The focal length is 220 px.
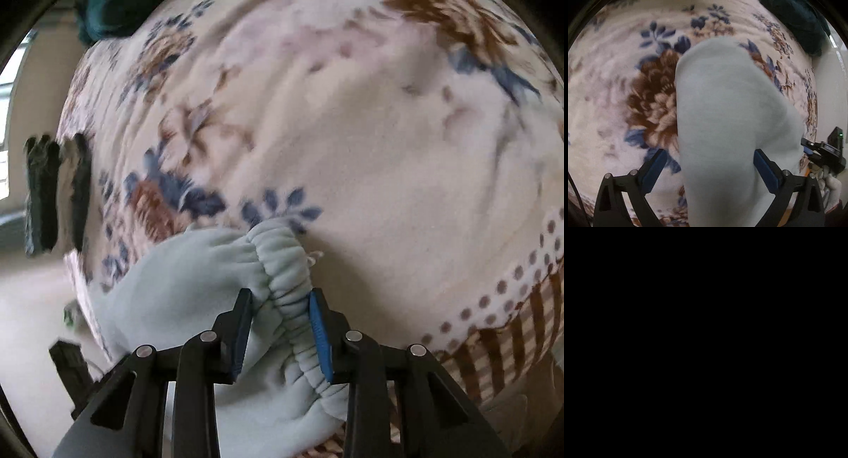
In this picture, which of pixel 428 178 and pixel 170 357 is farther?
pixel 428 178

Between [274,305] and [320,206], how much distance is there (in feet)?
0.211

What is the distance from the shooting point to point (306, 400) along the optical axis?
103 mm

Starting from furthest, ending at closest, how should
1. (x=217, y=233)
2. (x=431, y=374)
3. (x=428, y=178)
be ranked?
(x=217, y=233) → (x=428, y=178) → (x=431, y=374)

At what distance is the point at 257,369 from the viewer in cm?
11.8

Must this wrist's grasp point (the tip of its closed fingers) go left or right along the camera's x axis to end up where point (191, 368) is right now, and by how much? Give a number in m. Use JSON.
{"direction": "left", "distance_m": 0.030}

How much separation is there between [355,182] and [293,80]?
8.5 centimetres

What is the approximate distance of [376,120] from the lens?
4.13 inches

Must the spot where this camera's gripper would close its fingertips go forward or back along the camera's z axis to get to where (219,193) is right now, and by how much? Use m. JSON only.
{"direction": "forward", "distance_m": 0.029}

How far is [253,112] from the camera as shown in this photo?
13.9cm

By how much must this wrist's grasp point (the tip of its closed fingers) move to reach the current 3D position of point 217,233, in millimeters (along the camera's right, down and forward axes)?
(-41, -40, 7)

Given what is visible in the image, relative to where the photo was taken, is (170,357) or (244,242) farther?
(244,242)

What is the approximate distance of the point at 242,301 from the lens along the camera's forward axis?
10.2cm

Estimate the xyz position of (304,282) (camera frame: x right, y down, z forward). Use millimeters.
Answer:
(14, 23, 116)

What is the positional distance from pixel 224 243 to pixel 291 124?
0.288 ft

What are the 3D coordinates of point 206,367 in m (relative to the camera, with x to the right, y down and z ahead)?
(-0.025, 0.044, 0.061)

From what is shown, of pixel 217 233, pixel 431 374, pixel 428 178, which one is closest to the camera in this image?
pixel 431 374

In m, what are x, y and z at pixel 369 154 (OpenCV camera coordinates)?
(0.052, -0.049, 0.111)

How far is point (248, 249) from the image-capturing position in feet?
0.408

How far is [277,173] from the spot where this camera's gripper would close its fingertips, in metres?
0.079

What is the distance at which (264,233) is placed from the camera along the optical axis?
12.6cm

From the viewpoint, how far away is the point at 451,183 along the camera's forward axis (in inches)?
3.62

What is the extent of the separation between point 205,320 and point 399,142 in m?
0.162

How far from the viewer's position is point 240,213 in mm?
152

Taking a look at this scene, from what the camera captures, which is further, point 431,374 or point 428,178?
point 428,178

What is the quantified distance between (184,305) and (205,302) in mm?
17
